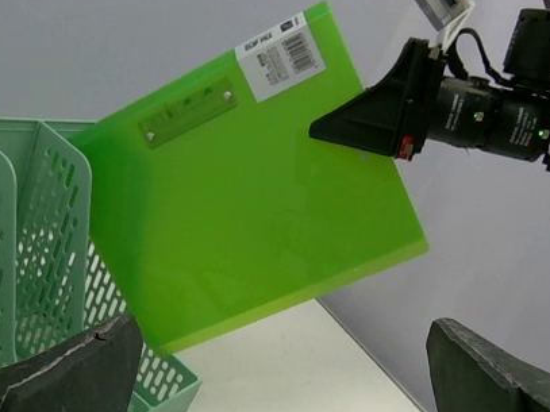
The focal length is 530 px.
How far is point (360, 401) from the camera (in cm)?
86.9
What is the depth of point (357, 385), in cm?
90.2
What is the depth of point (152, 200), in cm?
52.5
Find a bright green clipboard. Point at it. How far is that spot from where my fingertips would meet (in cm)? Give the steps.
Where the fingertips would meet: at (281, 328), depth ≈ 14.9 cm
Bright green clipboard: at (231, 216), depth ≈ 51.5 cm
Forward = object depth - fingertip depth = 51.5 - 14.9 = 36.6 cm
Right of the fingertips ≈ -6.1 cm
Down from the fingertips ≈ -6.7 cm
Straight-line distance = √(forward² + right² + down²) = √(36.6² + (-6.1)² + (-6.7)²) = 37.7 cm
